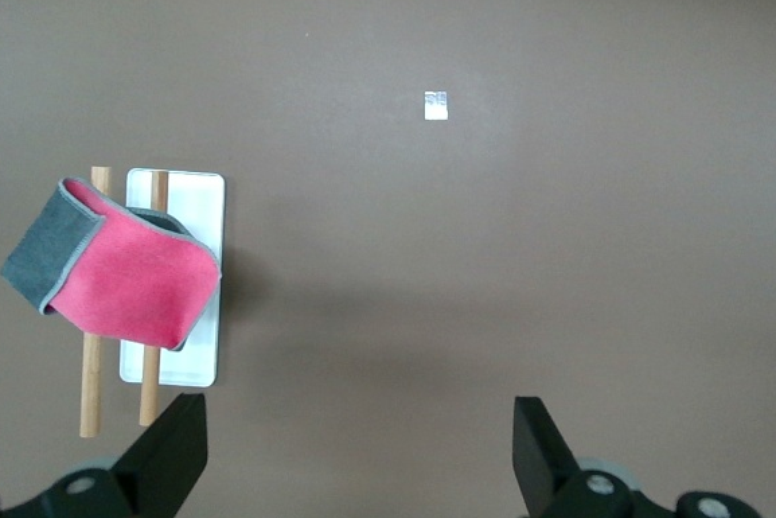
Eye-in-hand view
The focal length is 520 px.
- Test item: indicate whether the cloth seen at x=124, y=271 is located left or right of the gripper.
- Left
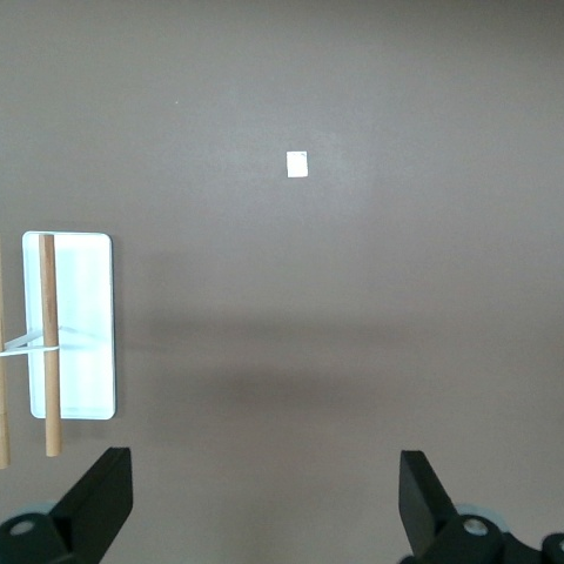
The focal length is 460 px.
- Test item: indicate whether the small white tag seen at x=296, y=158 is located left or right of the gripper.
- Right
